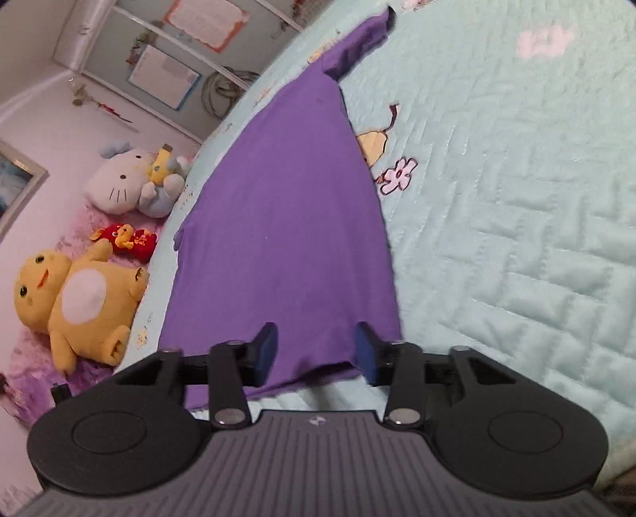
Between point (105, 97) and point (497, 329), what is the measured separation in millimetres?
2914

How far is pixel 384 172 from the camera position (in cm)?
21.5

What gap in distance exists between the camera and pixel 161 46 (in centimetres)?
175.1

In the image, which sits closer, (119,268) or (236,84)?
(119,268)

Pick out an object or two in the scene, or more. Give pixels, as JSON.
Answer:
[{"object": "T-shirt", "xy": [286, 238]}]

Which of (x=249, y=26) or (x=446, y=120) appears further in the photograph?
(x=249, y=26)

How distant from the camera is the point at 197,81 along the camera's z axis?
2.07 meters

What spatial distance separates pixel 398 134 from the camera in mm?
225

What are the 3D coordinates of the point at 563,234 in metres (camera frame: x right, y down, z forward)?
(0.105, -0.011, 0.094)

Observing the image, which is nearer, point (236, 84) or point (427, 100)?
point (427, 100)

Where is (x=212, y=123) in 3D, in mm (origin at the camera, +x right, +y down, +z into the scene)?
(-979, -1247, 2399)

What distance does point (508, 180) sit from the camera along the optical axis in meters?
0.13

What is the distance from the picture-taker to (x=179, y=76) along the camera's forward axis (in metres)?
2.00

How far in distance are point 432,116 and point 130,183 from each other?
153.5cm

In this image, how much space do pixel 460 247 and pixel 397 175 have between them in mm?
86

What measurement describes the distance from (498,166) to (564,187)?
44mm

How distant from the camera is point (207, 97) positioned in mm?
2200

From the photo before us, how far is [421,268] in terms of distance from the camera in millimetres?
150
